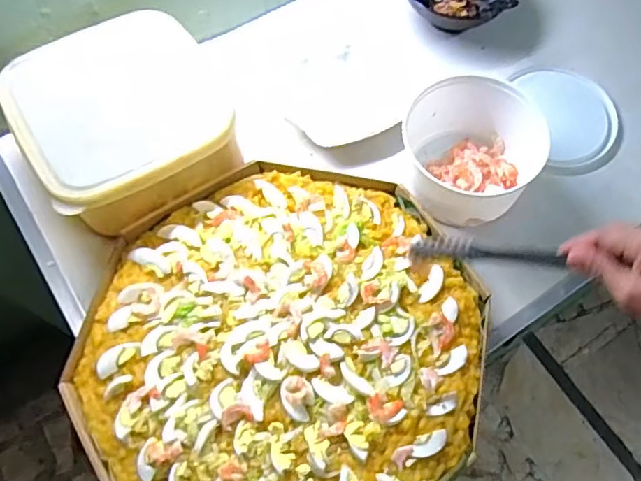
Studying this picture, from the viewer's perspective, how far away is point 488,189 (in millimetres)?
667

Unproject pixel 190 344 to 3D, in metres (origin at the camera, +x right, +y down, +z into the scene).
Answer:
(-0.126, 0.105, 0.574)

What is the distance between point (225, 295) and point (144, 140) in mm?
207

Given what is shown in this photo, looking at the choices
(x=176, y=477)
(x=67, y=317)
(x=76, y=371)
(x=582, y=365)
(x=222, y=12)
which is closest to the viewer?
(x=176, y=477)

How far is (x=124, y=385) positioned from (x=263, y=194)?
24.8 centimetres

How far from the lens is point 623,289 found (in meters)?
0.373

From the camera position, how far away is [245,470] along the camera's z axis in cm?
51.8

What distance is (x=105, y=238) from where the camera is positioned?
671mm

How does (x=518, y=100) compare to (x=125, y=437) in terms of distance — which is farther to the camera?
(x=518, y=100)

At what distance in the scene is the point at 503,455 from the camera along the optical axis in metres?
1.184

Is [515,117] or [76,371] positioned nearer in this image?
[76,371]

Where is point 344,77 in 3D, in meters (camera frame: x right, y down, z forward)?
(0.036, -0.214, 0.750)

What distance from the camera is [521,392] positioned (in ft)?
4.062

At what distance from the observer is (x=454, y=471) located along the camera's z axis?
509mm

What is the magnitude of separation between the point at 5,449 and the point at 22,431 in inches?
1.85

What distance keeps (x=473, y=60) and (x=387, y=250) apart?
34.4 centimetres

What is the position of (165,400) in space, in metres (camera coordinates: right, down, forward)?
(-0.146, 0.156, 0.554)

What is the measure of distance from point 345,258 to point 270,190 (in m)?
0.123

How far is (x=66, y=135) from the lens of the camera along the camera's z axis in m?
0.636

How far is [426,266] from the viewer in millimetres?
614

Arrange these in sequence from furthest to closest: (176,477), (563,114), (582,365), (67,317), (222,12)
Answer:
(582,365), (222,12), (563,114), (67,317), (176,477)

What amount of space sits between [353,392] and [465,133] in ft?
1.207
